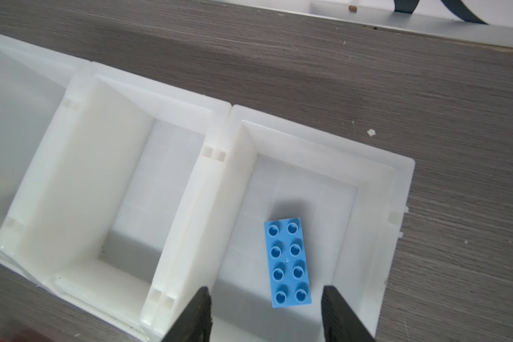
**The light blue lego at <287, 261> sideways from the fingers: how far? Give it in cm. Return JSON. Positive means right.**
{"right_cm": 1.8}

